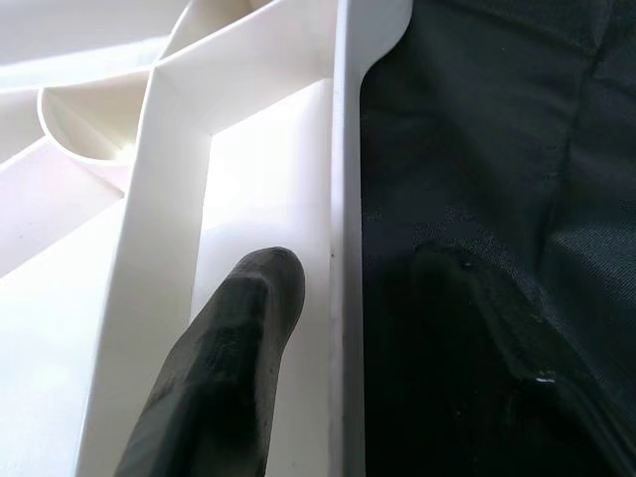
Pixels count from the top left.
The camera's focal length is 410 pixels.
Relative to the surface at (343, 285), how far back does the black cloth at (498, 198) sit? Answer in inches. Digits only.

1.6

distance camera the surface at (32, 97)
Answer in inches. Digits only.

6.1

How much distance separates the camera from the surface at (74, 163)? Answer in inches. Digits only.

5.9

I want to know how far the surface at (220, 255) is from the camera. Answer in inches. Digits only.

5.6

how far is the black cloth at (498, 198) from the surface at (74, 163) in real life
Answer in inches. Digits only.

5.8

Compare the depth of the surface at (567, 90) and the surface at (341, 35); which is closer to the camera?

surface at (341, 35)

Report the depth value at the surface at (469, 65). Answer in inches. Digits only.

5.5

